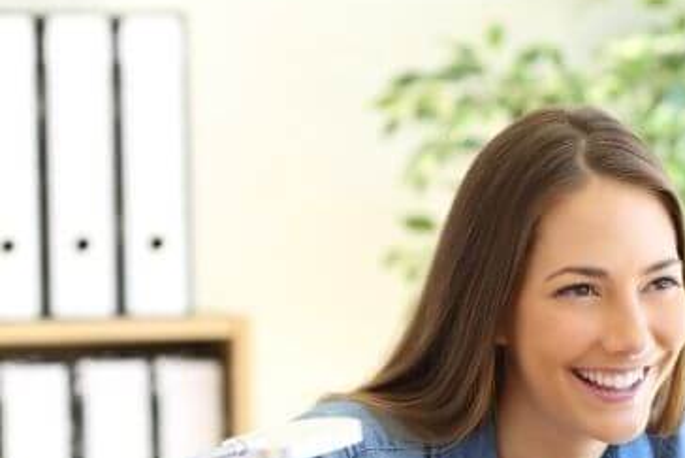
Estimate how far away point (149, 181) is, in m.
3.534
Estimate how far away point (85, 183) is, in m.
3.528
